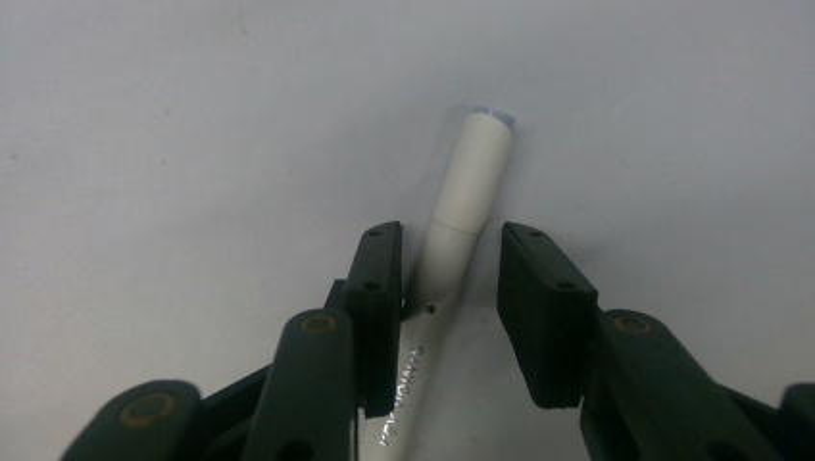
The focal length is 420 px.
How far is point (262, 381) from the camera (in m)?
0.064
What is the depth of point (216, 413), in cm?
5.8
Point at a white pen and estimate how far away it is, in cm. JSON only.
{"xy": [479, 158], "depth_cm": 9.7}
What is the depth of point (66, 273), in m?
0.113
